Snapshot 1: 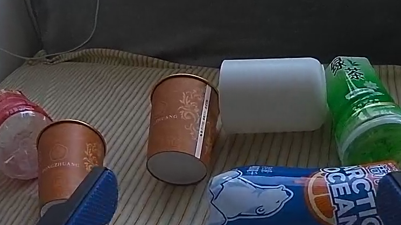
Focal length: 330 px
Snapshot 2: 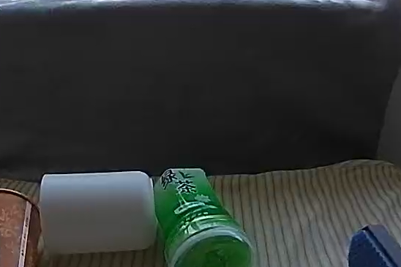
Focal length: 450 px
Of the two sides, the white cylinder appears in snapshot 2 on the left.
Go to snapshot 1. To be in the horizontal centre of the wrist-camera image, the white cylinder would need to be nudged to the left.
